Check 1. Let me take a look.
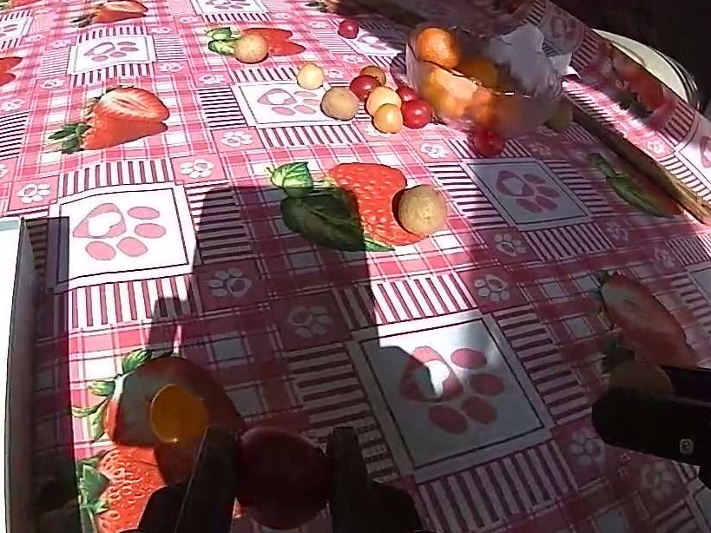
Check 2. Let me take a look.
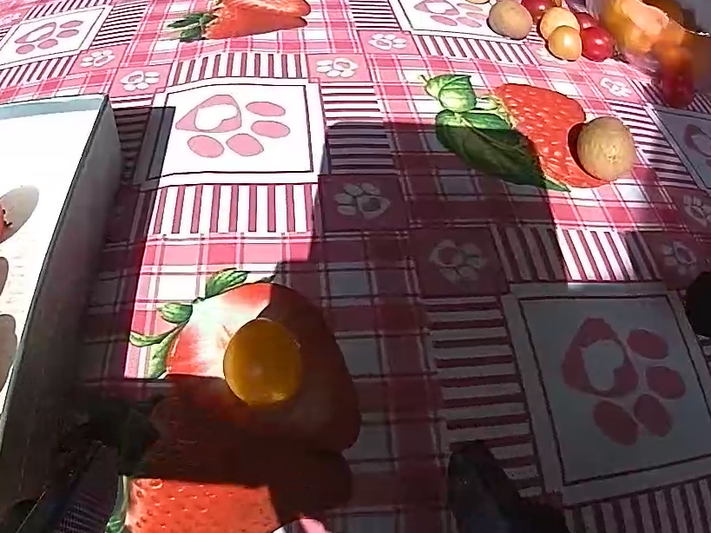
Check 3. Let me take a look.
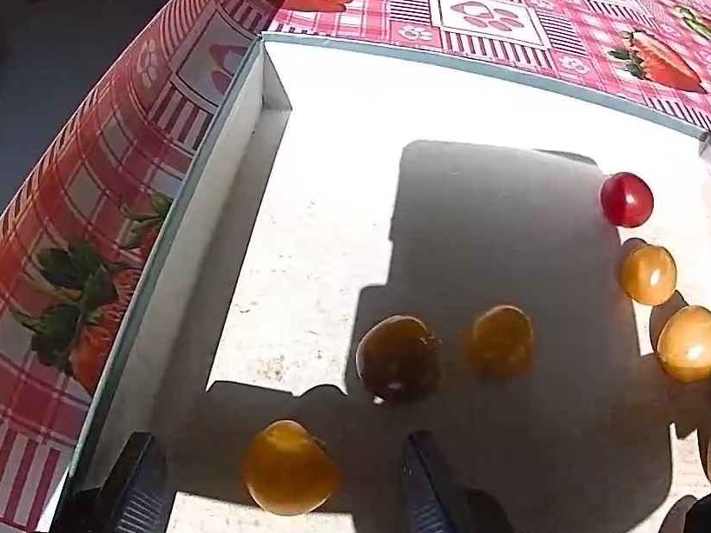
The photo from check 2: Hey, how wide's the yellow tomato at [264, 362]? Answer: Around 2.2 cm, I'd say.
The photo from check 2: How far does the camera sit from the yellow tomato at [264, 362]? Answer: Maybe 13.3 cm.
